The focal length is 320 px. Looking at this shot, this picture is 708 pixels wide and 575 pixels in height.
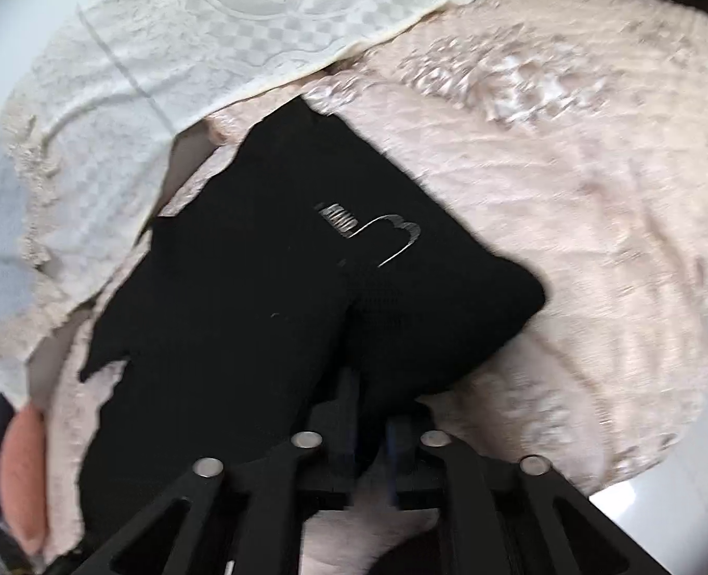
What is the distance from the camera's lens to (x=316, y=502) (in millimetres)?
66

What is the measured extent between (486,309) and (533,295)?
0.02 metres

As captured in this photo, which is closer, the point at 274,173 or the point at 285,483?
the point at 285,483

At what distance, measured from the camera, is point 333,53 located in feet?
1.34

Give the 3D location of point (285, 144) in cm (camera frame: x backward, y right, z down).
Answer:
(-25.9, -6.1, -12.6)

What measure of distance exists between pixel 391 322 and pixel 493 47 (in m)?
0.32

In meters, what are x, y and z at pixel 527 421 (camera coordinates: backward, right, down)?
(-0.094, 0.061, 0.048)

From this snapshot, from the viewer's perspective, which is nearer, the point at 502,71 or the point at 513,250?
the point at 513,250

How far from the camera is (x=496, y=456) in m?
0.10

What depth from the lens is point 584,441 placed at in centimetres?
8.3

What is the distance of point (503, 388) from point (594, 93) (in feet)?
0.73

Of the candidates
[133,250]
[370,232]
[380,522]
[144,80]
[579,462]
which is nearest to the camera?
[579,462]

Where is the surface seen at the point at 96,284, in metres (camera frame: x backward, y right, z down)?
(-0.528, -0.560, -0.010)

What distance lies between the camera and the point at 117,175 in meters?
0.43

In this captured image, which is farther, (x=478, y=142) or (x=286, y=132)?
(x=286, y=132)

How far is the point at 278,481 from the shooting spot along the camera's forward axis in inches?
2.43

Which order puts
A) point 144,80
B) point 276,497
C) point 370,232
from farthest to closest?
point 144,80 → point 370,232 → point 276,497

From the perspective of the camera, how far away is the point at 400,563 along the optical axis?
0.312 feet

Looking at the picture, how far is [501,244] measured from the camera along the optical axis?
13.1 centimetres

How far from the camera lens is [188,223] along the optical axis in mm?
307

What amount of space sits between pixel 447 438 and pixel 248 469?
0.05 meters

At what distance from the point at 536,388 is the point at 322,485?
8.1cm

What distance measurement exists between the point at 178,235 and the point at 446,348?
30.9 centimetres
